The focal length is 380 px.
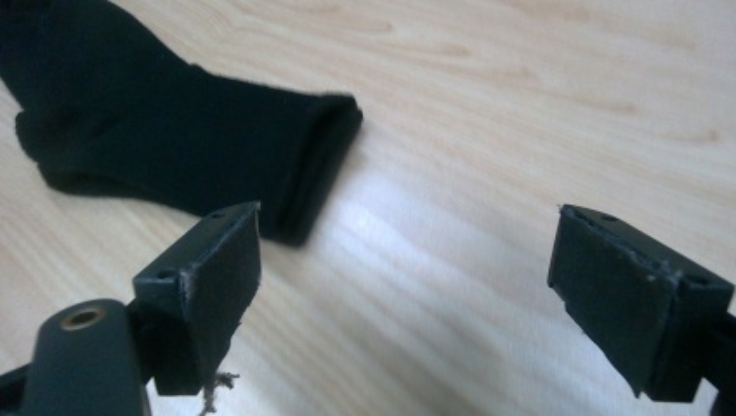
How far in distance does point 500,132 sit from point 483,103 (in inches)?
0.81

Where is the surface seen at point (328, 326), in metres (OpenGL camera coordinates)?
(-0.014, -0.043, -0.135)

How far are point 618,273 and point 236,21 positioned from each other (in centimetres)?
25.4

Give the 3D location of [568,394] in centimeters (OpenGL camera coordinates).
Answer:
(6.3, -5.9, -11.7)

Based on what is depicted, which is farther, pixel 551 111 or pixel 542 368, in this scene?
pixel 551 111

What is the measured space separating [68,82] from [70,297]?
12.6cm

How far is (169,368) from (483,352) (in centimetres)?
9.6

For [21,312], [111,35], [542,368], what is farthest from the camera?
[111,35]

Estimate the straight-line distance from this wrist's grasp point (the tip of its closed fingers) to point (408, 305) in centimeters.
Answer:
3.8

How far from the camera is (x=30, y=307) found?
0.149 metres

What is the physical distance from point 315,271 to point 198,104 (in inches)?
4.24

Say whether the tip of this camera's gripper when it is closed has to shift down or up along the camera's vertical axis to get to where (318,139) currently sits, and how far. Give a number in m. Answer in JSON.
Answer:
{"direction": "up", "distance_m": 0.036}

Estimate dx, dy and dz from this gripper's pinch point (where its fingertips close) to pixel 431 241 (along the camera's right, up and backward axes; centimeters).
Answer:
(1.6, -0.7, -3.6)

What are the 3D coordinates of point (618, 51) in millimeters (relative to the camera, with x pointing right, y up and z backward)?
(132, 82, -196)

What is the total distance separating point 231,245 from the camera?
0.270 ft

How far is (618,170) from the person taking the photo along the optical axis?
15.8cm

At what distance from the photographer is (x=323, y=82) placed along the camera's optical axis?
20.4 centimetres

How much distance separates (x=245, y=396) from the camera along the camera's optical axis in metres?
0.125

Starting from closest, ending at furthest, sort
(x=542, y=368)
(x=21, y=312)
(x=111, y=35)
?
(x=542, y=368)
(x=21, y=312)
(x=111, y=35)

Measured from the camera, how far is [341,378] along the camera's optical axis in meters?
0.125

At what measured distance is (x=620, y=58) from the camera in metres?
0.194

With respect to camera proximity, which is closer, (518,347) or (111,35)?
(518,347)

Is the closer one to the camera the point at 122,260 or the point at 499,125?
the point at 122,260

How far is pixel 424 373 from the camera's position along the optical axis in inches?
4.88

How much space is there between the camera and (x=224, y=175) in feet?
0.536

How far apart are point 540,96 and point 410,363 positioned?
140 mm

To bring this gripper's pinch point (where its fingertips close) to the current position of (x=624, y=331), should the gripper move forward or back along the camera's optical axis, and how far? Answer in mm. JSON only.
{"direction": "back", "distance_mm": 40}
